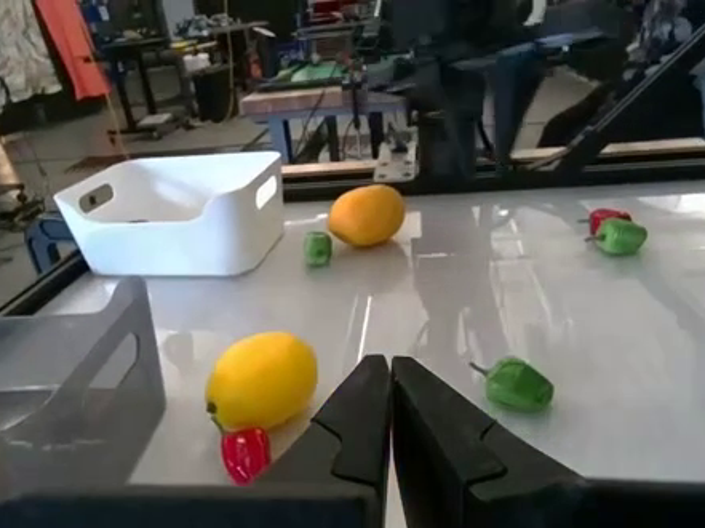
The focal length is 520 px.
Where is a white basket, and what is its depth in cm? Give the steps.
Pixel: (147, 224)
Endpoints: (67, 224), (281, 211)
Size in the image = sqrt((281 - 67)^2 + (224 - 211)^2) = 214 px
Real size ≈ 19.9 cm
Distance from the camera = focal length * real size / size in the image = 520 * 19.9 / 214 = 48.4 cm
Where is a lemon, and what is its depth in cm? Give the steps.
Pixel: (262, 383)
Endpoints: (209, 382), (316, 378)
Size in the image = sqrt((316 - 209)^2 + (382 - 378)^2) = 107 px
Real size ≈ 5.9 cm
Distance from the camera = focal length * real size / size in the image = 520 * 5.9 / 107 = 28.7 cm
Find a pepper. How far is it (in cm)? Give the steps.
Pixel: (518, 389)
Endpoints: (502, 403), (520, 359)
Size in the image = sqrt((520 - 502)^2 + (403 - 359)^2) = 48 px
Real size ≈ 2.6 cm
Distance from the camera = focal length * real size / size in the image = 520 * 2.6 / 48 = 28.2 cm
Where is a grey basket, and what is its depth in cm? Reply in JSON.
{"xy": [66, 445], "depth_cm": 22.4}
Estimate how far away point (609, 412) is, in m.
0.280
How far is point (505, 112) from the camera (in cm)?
35.9
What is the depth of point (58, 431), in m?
0.219
